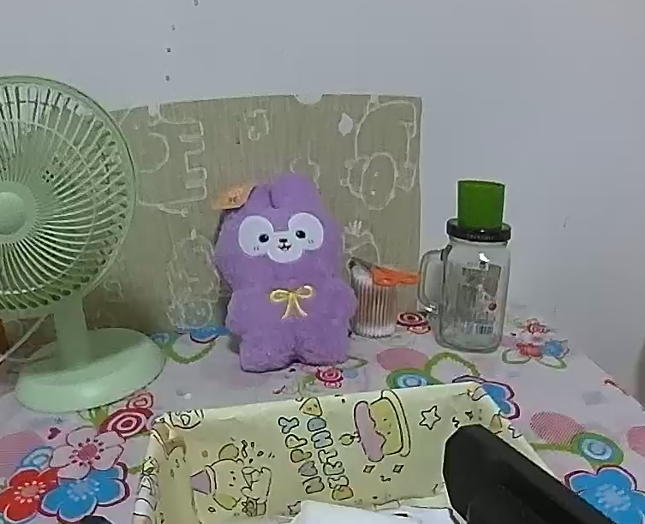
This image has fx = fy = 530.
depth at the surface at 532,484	8 cm.
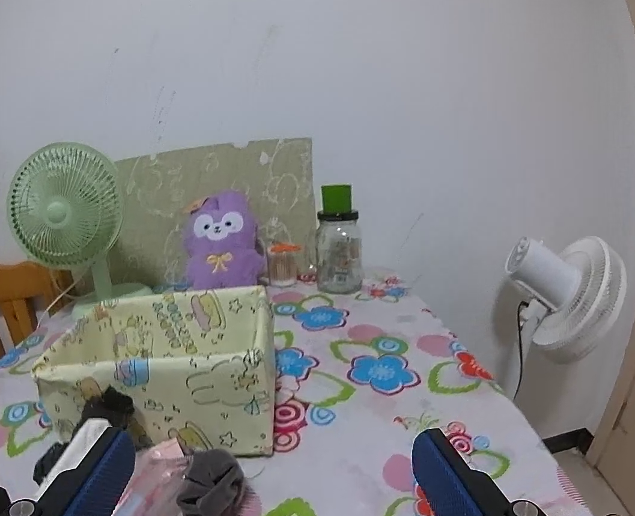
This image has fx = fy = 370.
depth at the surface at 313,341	47 cm.
